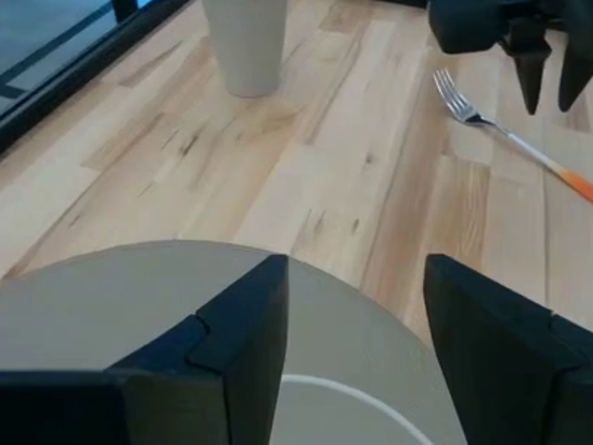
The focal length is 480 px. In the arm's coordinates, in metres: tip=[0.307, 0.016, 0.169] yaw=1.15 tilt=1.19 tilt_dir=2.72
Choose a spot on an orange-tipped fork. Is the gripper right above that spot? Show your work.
Orange-tipped fork: at (530, 150)
Going straight down, the gripper lands: below the image
Offset right in the image ~ 0.181 m
Offset up in the image ~ 0.275 m
Image right, in the arm's axes = (cos(yaw), sin(yaw)) = (cos(1.15), sin(1.15)) = (0.408, 0.913)
Image up, in the arm's axes = (-sin(yaw), cos(yaw)) = (-0.913, 0.408)
Move = offset right * image right + offset up * image up = 0.181 * (0.408, 0.913) + 0.275 * (-0.913, 0.408) = (-0.177, 0.277) m
New position = tip + move = (0.307, 0.016) + (-0.177, 0.277) = (0.130, 0.293) m
Distance to move = sqrt((-0.177)**2 + 0.277**2) = 0.329 m
Lined up (within 0.02 m)? 0.329 >= 0.02, so no
